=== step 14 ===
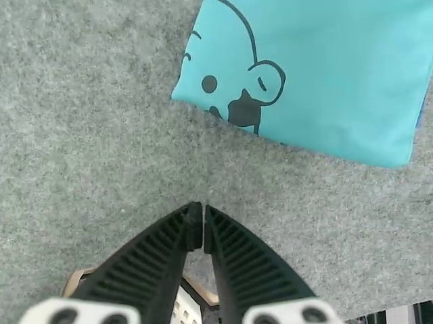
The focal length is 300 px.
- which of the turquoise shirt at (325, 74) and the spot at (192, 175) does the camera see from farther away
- Out of the turquoise shirt at (325, 74) and the spot at (192, 175), the one further from the camera is the spot at (192, 175).
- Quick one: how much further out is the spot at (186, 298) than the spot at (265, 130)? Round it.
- The spot at (186, 298) is more remote from the camera than the spot at (265, 130) by 2 inches.
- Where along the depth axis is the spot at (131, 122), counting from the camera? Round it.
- The depth of the spot at (131, 122) is 9 inches.
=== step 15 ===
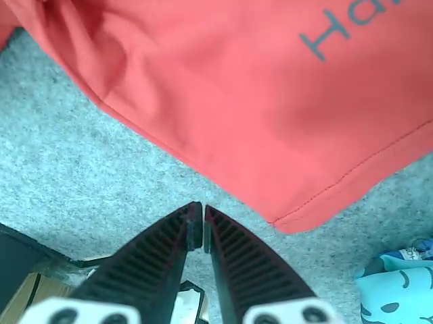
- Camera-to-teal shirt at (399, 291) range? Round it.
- The teal shirt at (399, 291) appears at a camera distance of 7 inches.
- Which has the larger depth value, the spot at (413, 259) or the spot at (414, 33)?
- From the camera's viewpoint, the farther of the spot at (413, 259) and the spot at (414, 33) is the spot at (413, 259).
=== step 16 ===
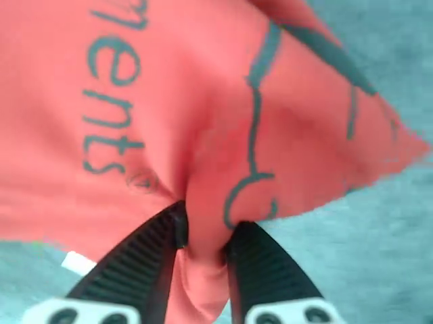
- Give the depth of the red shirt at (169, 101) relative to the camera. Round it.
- The distance from the camera to the red shirt at (169, 101) is 4 inches.
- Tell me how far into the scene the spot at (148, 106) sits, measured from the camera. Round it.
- Looking through the camera, the spot at (148, 106) is about 4 inches away.
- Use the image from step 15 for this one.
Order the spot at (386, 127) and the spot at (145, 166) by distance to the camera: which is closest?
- Looking at the spot at (386, 127) and the spot at (145, 166), what sits nearer the lens is the spot at (386, 127).
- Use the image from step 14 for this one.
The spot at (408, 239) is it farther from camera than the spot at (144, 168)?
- Yes.
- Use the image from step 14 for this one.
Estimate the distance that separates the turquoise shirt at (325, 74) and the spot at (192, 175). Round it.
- Measured point to point, the turquoise shirt at (325, 74) and the spot at (192, 175) are 5 inches apart.
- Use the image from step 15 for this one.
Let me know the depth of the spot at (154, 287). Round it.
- The spot at (154, 287) has a depth from the camera of 3 inches.
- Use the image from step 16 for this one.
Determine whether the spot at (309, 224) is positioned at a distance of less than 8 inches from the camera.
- Yes.
